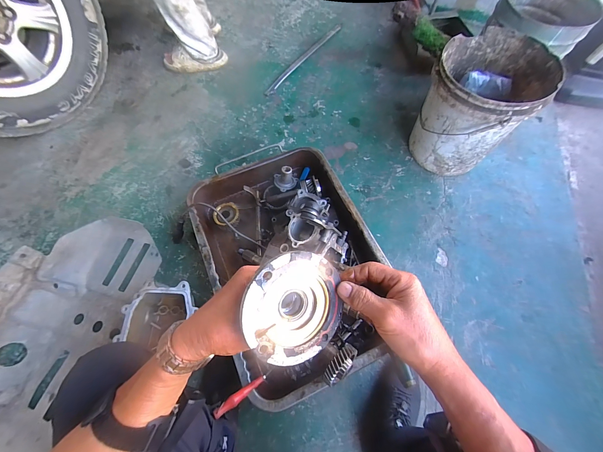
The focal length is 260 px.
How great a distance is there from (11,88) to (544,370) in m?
1.758

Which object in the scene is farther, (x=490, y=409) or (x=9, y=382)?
(x=9, y=382)

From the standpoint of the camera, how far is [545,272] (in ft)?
2.383

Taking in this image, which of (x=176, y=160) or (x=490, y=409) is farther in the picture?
(x=176, y=160)

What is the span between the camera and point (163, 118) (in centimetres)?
100.6

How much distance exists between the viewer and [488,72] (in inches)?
29.62

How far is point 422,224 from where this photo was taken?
2.681 feet

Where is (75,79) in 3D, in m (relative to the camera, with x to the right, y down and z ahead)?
(-0.817, -0.529, 0.923)

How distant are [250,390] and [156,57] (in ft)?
4.558

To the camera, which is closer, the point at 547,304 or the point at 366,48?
the point at 547,304

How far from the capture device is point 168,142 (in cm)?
95.1

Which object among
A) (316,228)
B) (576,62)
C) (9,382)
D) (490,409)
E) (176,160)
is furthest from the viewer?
(576,62)

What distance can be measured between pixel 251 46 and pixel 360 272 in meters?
1.251

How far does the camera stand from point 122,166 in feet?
3.026

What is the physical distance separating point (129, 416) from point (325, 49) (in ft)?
4.407

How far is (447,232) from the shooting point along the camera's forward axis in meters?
0.805

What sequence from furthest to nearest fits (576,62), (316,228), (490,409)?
(576,62)
(316,228)
(490,409)

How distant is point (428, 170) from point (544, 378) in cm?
65.5

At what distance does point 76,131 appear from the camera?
975 mm

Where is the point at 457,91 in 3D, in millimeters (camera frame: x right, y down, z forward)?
(386, -333, 630)

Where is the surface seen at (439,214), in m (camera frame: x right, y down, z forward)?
(0.445, -0.037, 0.825)

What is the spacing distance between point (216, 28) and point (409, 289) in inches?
54.69

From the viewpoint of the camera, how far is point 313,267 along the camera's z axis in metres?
0.267
